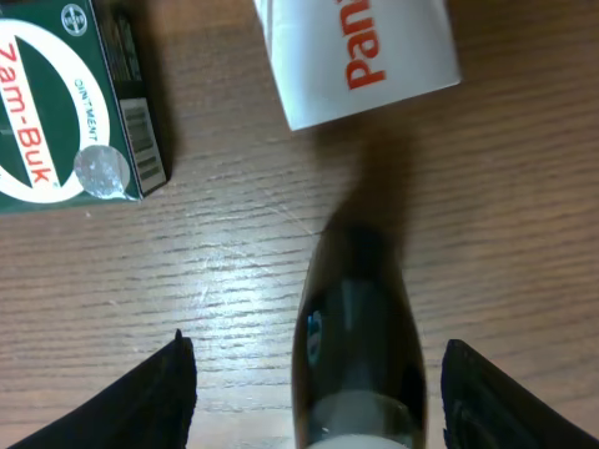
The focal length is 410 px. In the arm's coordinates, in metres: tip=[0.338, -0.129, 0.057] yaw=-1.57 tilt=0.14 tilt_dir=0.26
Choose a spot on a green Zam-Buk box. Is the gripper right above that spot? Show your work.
Green Zam-Buk box: at (31, 70)
Going straight down, the gripper lands at: (317, 371)
Offset right in the picture: about -0.088 m
Offset up in the picture: about 0.069 m
Picture right, in the arm's axes = (cos(yaw), sin(yaw)) = (cos(-1.57), sin(-1.57)) = (0.001, -1.000)
Picture up, in the arm's axes = (-sin(yaw), cos(yaw)) = (1.000, 0.001)
Move = offset right * picture right + offset up * picture up = -0.088 * (0.001, -1.000) + 0.069 * (1.000, 0.001) = (0.069, 0.088) m
New position = tip + move = (0.338, -0.129) + (0.069, 0.088) = (0.407, -0.041) m
Length of the move = sqrt(0.069^2 + 0.088^2) = 0.112 m
Lined up (within 0.02 m)? 0.112 >= 0.02, so no
